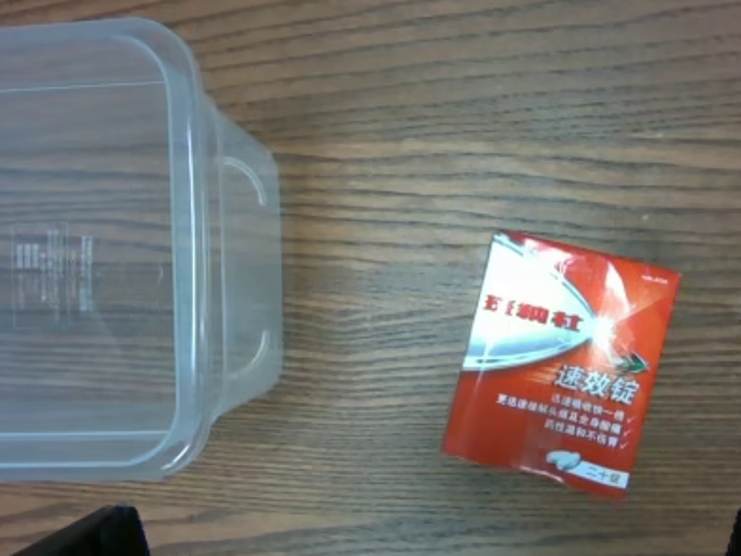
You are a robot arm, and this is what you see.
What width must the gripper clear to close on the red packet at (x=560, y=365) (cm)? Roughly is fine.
Around 7 cm
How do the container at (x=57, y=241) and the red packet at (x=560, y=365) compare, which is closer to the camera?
The red packet
